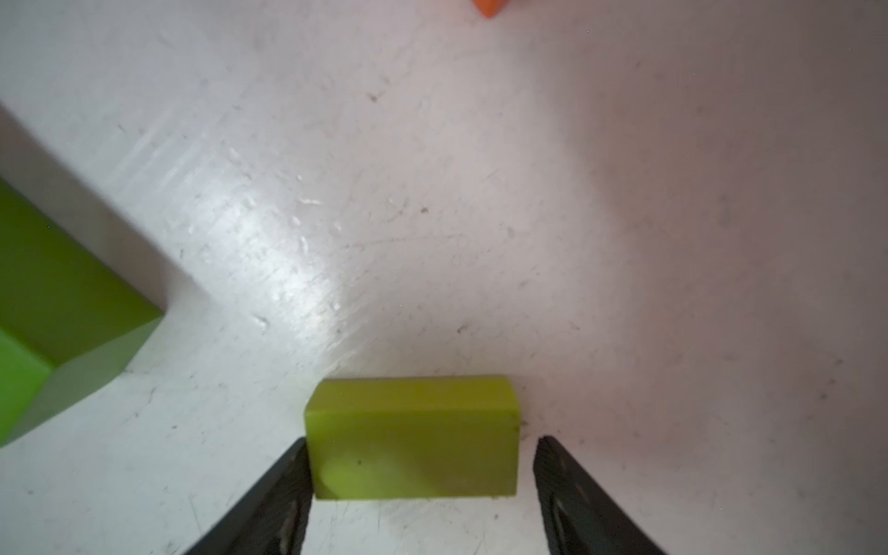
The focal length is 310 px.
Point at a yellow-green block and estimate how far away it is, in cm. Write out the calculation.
Position in the image: (402, 438)
Edges: (306, 440), (518, 435)
Size in the image = √((518 - 306)² + (440 - 435)²) = 212 px
Real size ≈ 5.8 cm
Distance from the camera = focal length · real size / size in the image = 310 · 5.8 / 212 = 8.5 cm
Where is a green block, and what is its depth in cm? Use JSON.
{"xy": [78, 322], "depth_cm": 7.5}
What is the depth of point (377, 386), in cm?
9.5
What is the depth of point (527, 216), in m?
0.086
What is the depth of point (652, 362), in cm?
9.8
